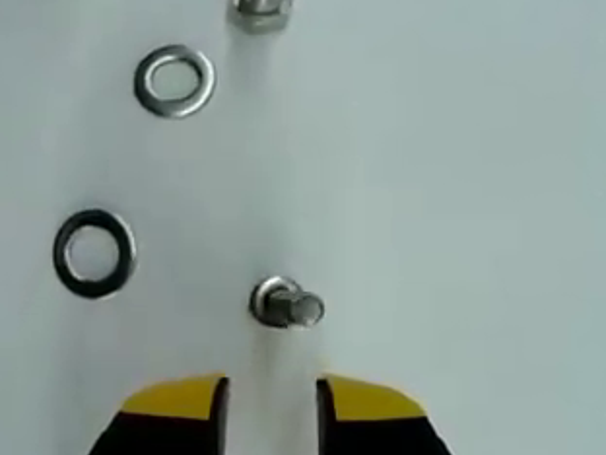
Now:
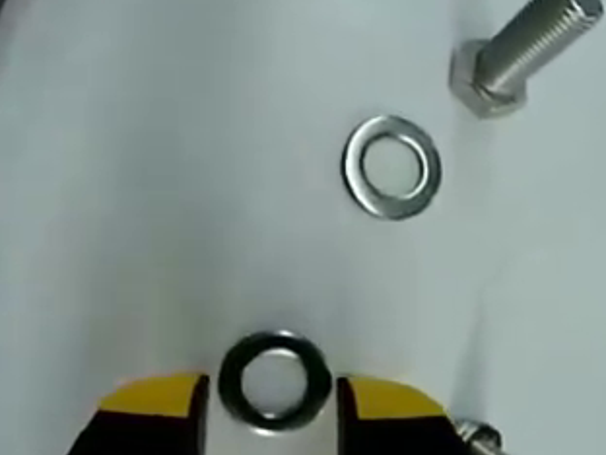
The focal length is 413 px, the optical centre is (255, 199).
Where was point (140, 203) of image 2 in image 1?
[1, 143]
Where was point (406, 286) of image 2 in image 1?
[197, 172]
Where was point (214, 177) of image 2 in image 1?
[48, 116]
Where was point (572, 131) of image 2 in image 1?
[360, 35]
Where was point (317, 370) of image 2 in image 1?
[129, 246]
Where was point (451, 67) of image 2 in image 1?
[228, 3]
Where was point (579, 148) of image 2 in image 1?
[370, 48]
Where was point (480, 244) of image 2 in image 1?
[263, 132]
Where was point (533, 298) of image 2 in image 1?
[330, 174]
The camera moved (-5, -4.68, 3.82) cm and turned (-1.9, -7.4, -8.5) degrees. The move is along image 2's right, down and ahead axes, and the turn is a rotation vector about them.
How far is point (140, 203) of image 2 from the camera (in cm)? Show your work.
In image 1: (1, 143)
Lens distortion: too large to triangulate
Estimated depth ~ 13.4 cm
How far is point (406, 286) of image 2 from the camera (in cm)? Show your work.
In image 1: (197, 172)
Lens distortion: too large to triangulate
Estimated depth ~ 12.8 cm
